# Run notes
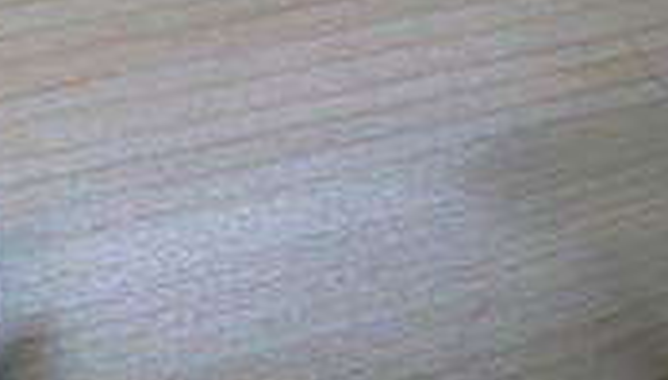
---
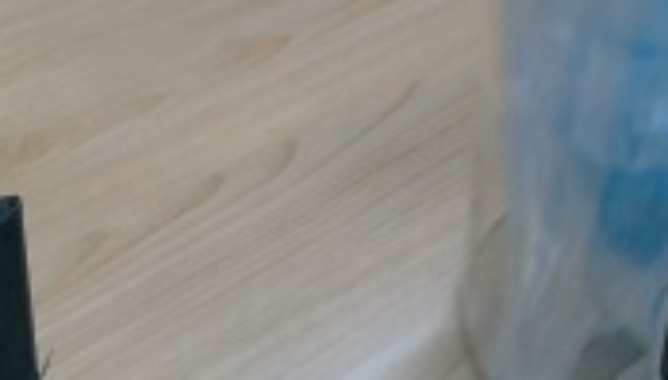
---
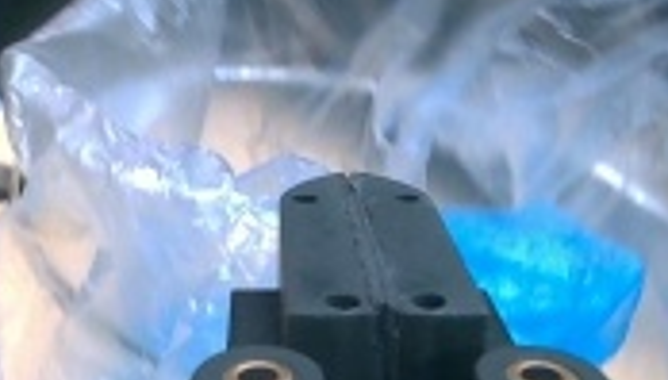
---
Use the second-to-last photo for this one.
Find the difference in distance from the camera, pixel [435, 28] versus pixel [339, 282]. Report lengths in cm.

11.8 cm.

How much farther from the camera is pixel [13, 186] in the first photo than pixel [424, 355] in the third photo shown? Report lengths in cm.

2.3 cm.

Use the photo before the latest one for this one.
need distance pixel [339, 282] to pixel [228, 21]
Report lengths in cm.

16.7 cm.

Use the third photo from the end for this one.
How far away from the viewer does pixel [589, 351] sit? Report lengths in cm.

10.3 cm.

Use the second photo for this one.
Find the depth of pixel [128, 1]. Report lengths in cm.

39.4 cm.

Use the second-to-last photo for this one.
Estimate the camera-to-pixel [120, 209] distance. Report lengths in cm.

28.5 cm.

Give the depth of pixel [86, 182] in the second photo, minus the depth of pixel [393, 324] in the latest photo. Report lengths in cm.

21.1 cm.

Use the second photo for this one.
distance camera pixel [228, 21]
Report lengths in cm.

38.2 cm.

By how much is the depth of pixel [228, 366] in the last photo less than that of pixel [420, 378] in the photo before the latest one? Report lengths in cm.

16.4 cm.

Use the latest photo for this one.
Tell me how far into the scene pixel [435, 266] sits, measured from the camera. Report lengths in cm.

9.4 cm.

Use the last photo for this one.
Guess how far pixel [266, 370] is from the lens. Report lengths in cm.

7.4 cm.

